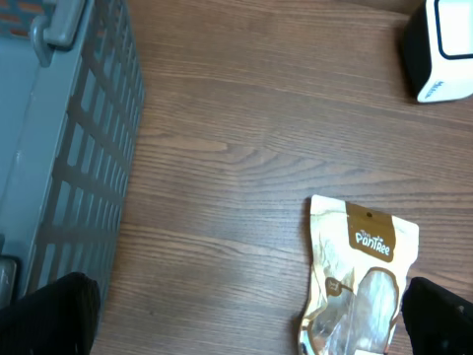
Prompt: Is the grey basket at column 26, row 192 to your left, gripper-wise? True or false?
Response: True

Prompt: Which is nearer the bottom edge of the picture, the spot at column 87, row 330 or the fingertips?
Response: The spot at column 87, row 330

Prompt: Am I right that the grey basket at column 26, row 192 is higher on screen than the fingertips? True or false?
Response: True

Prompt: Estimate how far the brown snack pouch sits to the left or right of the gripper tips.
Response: 137 millimeters to the right

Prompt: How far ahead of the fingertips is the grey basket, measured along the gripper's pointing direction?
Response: 57 millimeters

